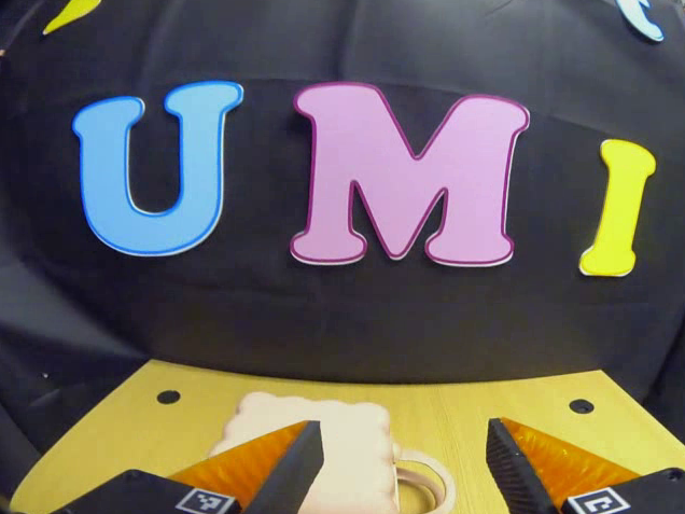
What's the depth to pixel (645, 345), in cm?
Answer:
about 56.6 cm
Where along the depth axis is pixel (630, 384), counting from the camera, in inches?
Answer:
about 23.9 in
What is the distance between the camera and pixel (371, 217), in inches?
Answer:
about 20.1 in
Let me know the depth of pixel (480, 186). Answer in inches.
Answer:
about 19.3 in
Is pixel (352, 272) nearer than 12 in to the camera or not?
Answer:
no
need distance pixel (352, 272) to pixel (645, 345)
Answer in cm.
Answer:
about 73.7 cm
